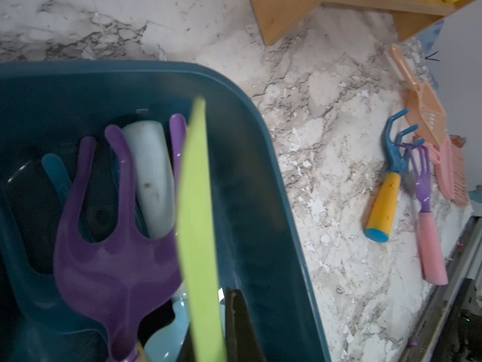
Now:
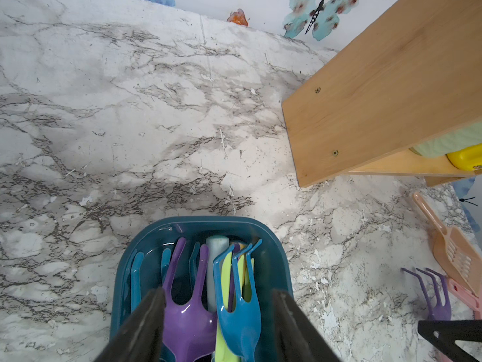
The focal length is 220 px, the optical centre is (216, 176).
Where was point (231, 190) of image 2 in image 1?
[161, 53]
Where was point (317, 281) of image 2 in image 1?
[299, 166]
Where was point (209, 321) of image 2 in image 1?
[156, 254]
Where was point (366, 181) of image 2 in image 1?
[342, 36]
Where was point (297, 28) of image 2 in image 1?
out of view
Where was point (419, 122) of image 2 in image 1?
out of view
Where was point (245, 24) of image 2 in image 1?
out of view
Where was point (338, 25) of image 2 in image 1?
out of view
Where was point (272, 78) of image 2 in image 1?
out of view
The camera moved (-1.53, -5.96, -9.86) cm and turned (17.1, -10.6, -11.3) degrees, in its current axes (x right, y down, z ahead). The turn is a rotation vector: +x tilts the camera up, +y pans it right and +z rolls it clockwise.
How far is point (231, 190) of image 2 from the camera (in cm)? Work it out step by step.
Same point in image 1: (161, 53)
Lens distortion: small, but non-square pixels can throw off triangulation
Depth ≈ 30.6 cm
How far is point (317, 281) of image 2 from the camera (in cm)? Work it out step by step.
Same point in image 1: (299, 166)
Lens distortion: small, but non-square pixels can throw off triangulation
Depth ≈ 31.1 cm
